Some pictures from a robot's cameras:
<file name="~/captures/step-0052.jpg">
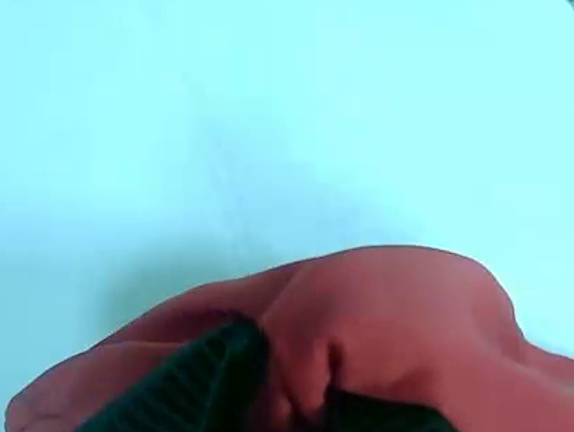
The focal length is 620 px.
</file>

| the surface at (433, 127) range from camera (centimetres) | 38.3 |
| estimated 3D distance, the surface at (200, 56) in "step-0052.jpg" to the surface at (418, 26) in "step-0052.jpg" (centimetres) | 15.5 |
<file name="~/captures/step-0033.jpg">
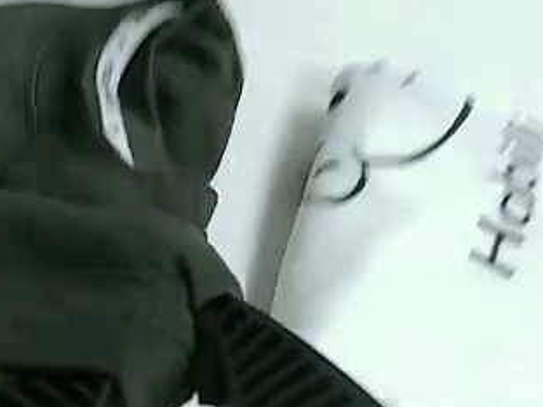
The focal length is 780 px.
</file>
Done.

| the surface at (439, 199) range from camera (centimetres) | 29.0 |
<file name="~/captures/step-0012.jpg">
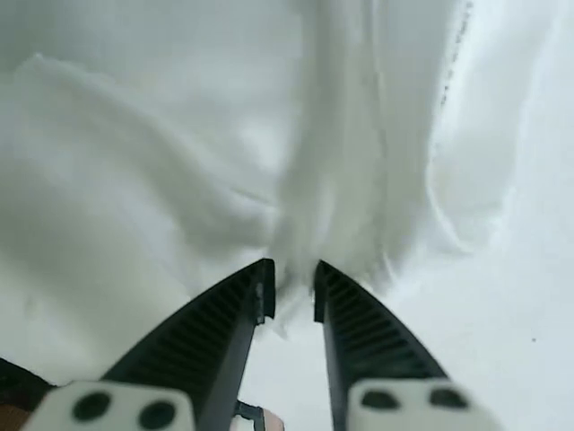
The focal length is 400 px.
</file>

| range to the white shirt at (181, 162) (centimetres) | 13.4 |
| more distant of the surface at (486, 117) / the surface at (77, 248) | surface at (77, 248) |
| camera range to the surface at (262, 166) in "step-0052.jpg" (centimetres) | 34.3 |
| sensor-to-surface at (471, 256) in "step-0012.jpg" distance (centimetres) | 14.1 |
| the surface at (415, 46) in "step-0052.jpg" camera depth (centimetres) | 42.0 |
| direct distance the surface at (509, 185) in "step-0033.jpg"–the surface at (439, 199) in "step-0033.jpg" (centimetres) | 3.1 |
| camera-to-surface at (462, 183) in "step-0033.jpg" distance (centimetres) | 29.5 |
